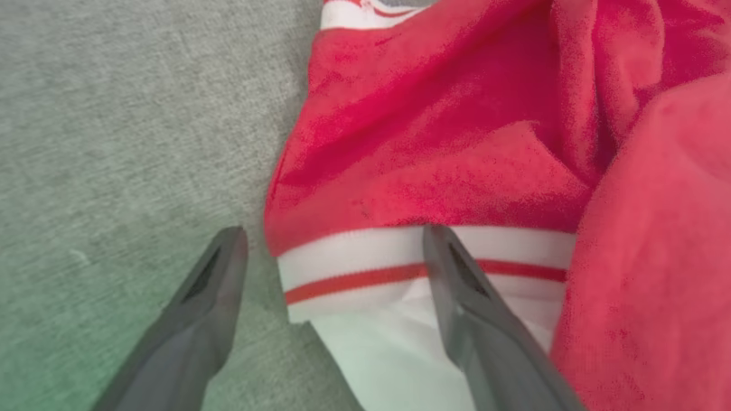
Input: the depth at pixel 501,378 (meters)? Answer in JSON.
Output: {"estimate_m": 0.070}
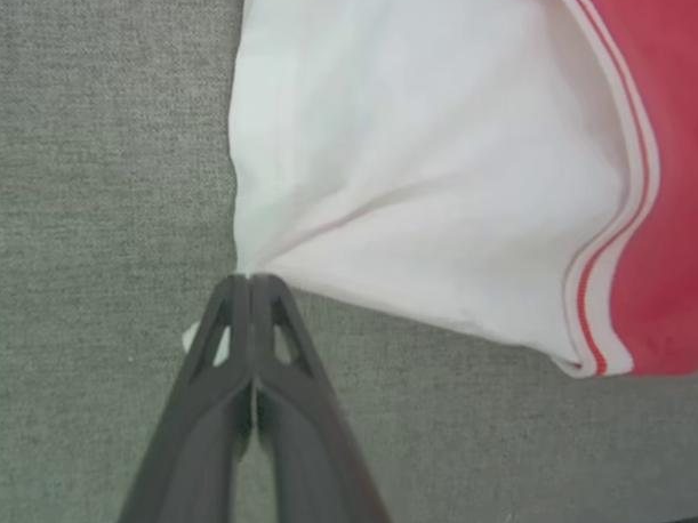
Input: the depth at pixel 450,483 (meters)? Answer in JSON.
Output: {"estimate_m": 0.179}
